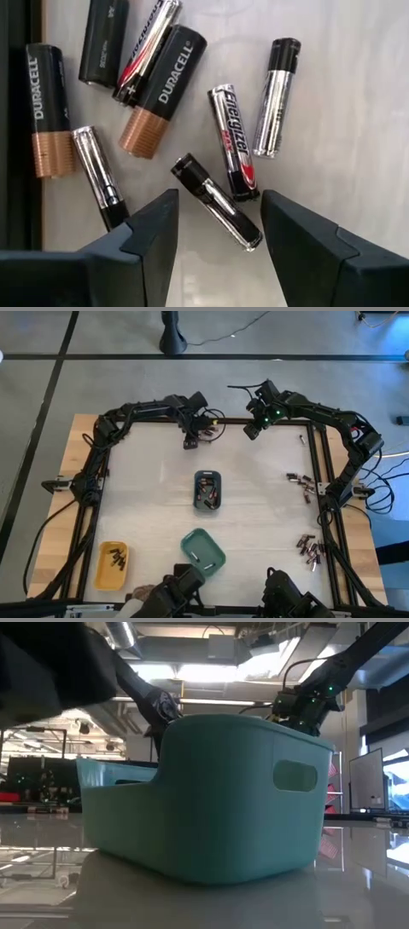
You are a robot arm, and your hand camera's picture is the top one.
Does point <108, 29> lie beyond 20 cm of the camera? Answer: no
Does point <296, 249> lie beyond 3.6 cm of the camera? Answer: yes
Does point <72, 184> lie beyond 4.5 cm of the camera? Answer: yes
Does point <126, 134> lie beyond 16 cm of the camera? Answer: no
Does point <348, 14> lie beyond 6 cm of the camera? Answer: yes
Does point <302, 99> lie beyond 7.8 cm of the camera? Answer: yes
